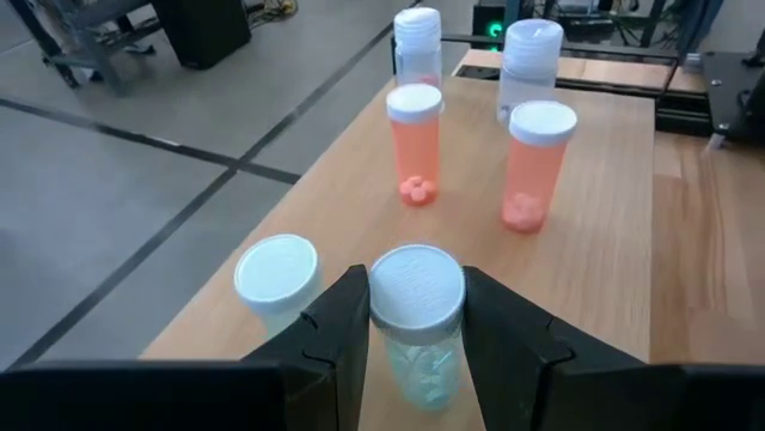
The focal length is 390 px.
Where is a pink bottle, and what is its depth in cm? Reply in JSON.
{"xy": [543, 120], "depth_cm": 16.1}
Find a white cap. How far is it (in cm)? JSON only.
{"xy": [415, 274], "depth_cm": 10.0}
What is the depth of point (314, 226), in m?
0.21
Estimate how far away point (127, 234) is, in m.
1.72
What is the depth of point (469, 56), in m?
0.66
